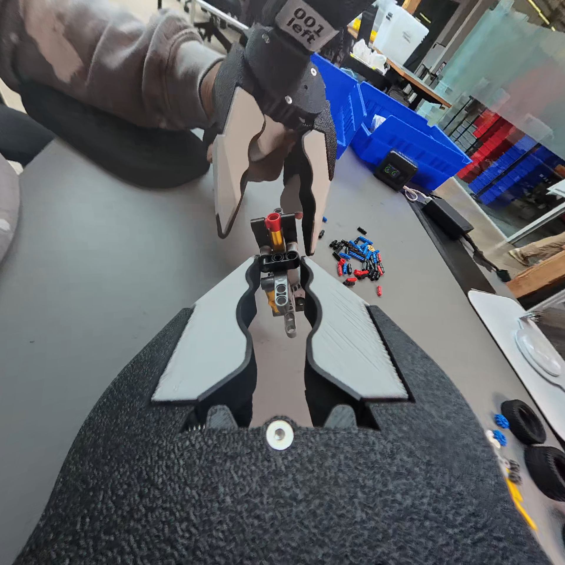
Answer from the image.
Estimate the camera's range to the surface at (x=560, y=93). Answer in inches. Just the number. Answer: 124.2
If you stretched a string from the surface at (x=349, y=370) straight to the surface at (x=309, y=271), how long would it be (inches)? Just the number. Answer: 2.3
Which is the far one, the surface at (x=349, y=370) or the surface at (x=68, y=402)? Answer: surface at (x=68, y=402)
How much more remote from the camera is the surface at (x=482, y=112) than the surface at (x=270, y=470) (inches)? Just the number. Answer: 158.2
What distance separates the surface at (x=27, y=276) from the camera (inches)? Just the number. Answer: 6.4
